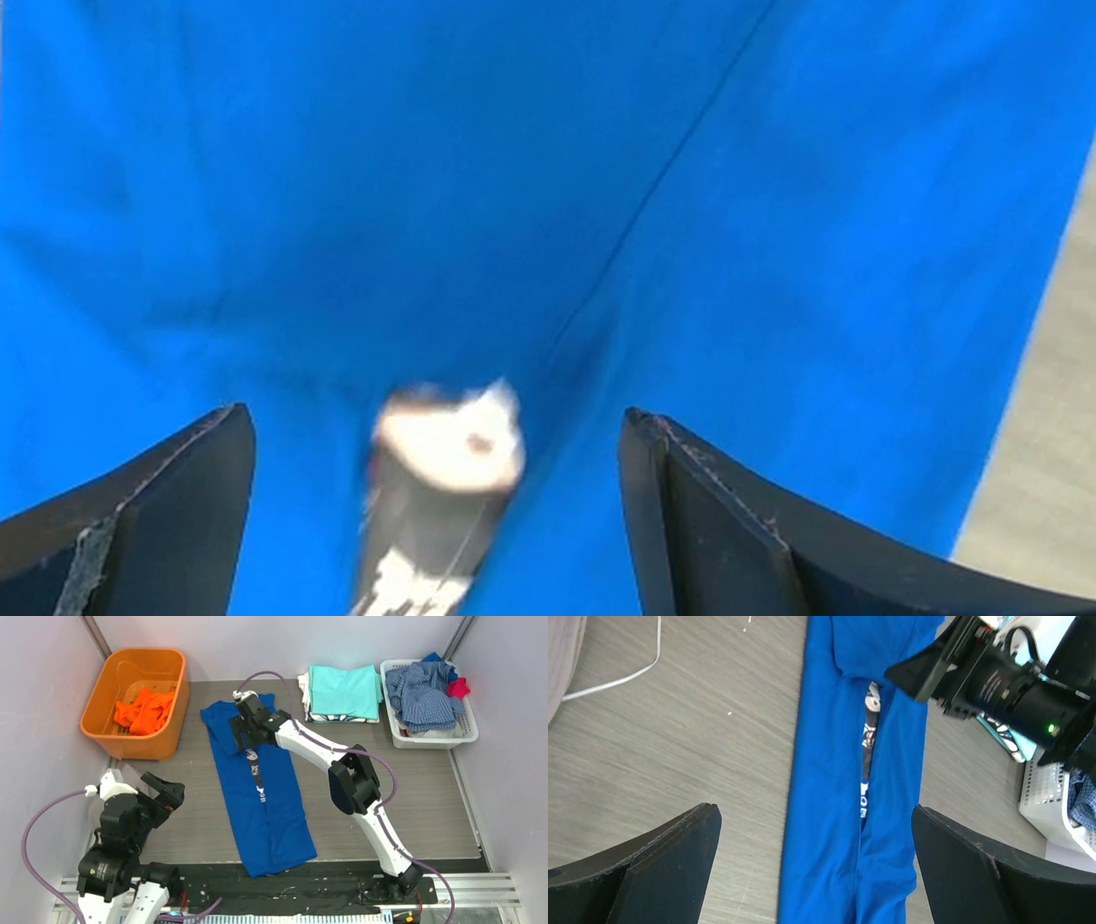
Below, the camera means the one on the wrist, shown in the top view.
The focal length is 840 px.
[request] Could you estimate how far the royal blue t-shirt at [471, 97] is from the fingertips of the gripper? A rough figure will do.
[reply] 3in
